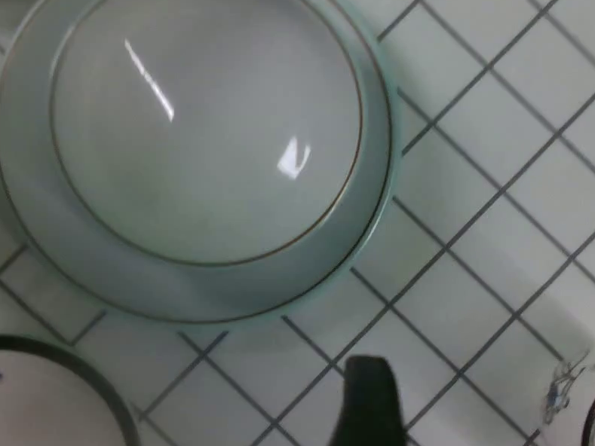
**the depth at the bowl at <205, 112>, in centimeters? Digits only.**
31.6

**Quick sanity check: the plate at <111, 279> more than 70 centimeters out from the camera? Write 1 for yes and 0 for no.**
0

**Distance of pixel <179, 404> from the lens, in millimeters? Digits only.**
322

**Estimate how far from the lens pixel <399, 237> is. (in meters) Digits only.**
0.332

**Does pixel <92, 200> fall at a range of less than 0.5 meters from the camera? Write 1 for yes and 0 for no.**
1

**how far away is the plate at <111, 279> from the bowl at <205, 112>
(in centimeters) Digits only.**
8.7

